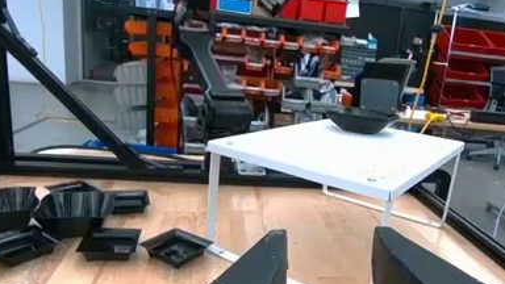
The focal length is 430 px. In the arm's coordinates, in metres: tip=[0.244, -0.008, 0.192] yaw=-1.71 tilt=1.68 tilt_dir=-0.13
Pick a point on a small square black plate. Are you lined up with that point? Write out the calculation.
Small square black plate: pixel (108, 243)
Going straight down, the gripper lands: below the picture
Gap right in the picture ≈ -0.197 m
Gap up in the picture ≈ 0.346 m
Picture right, in the arm's axes = (cos(yaw), sin(yaw)) = (cos(-1.71), sin(-1.71)) = (-0.139, -0.990)
Picture up, in the arm's axes = (-sin(yaw), cos(yaw)) = (0.990, -0.139)
Move = gap right * picture right + gap up * picture up = -0.197 * (-0.139, -0.990) + 0.346 * (0.990, -0.139) = (0.370, 0.147) m
Goal = tip + move = (0.244, -0.008) + (0.370, 0.147) = (0.614, 0.139) m
Distance to move = sqrt(0.370^2 + 0.147^2) = 0.398 m
Lined up (within 0.02 m)? 0.398 >= 0.02, so no
